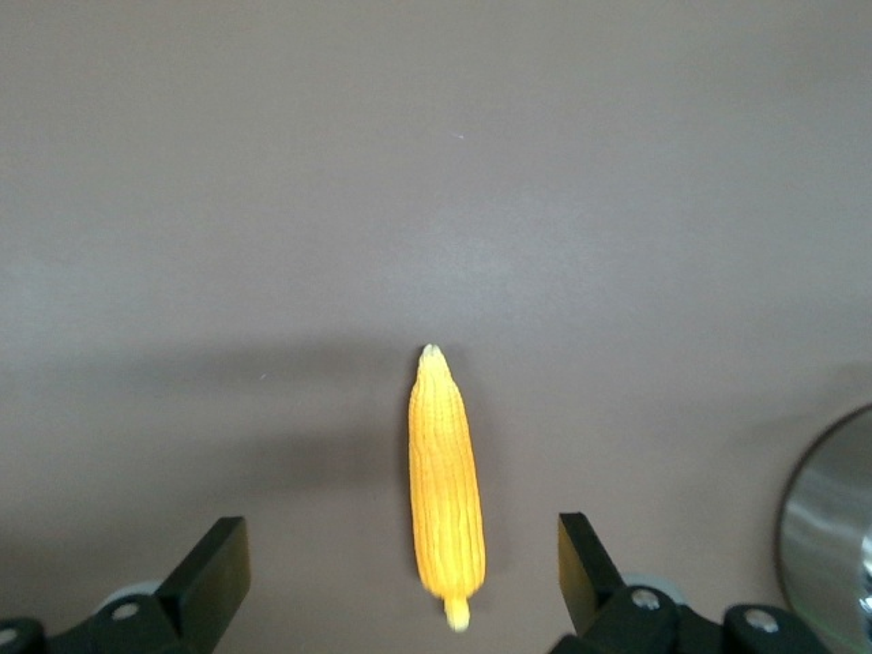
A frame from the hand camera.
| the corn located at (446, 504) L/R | right |
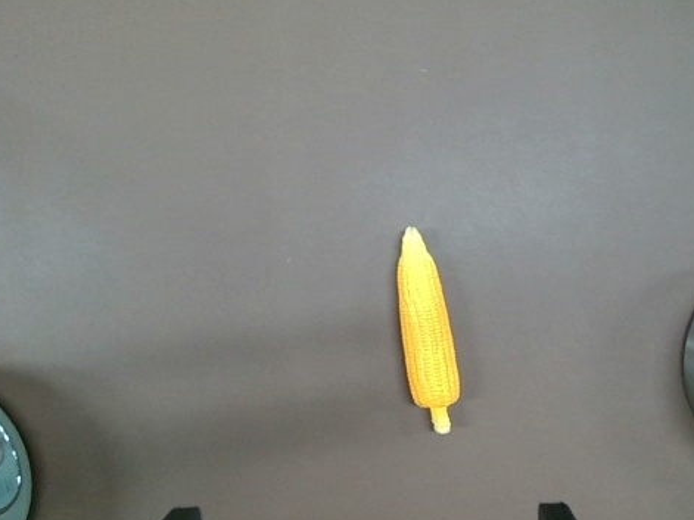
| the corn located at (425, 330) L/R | right |
